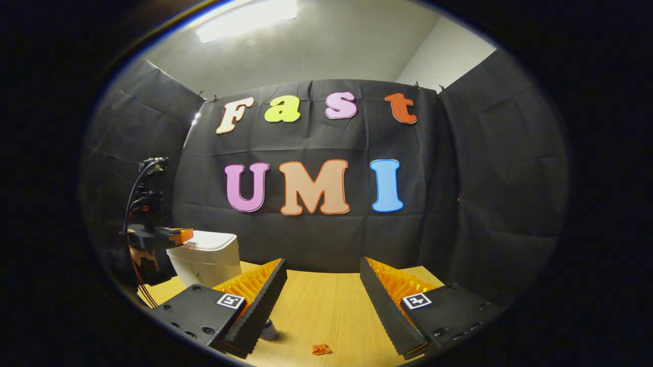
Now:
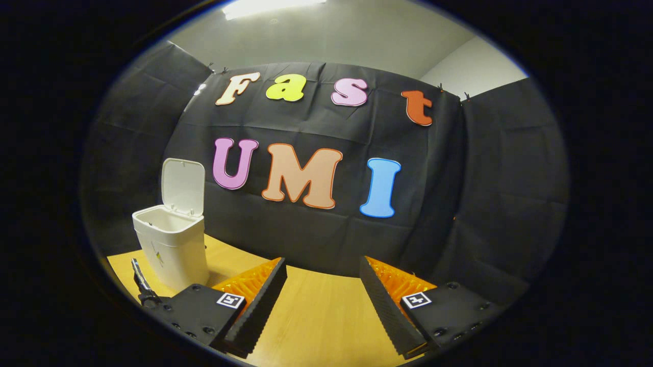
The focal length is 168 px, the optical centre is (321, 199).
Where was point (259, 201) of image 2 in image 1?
[279, 217]
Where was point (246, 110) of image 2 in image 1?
[249, 135]
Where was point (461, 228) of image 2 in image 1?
[466, 207]
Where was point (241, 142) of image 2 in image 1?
[251, 167]
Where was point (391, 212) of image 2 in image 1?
[400, 204]
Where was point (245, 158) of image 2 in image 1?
[259, 181]
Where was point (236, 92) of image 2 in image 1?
[235, 118]
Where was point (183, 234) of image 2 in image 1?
[222, 253]
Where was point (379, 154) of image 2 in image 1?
[378, 156]
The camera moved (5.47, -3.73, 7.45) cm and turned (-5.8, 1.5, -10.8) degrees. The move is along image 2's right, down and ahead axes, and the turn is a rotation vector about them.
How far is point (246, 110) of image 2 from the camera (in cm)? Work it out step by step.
Same point in image 1: (249, 135)
Lens distortion: too large to triangulate
Depth by eye ~ 75.8 cm
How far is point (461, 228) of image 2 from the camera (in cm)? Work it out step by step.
Same point in image 1: (466, 207)
Lens distortion: too large to triangulate
Depth by eye ~ 60.2 cm
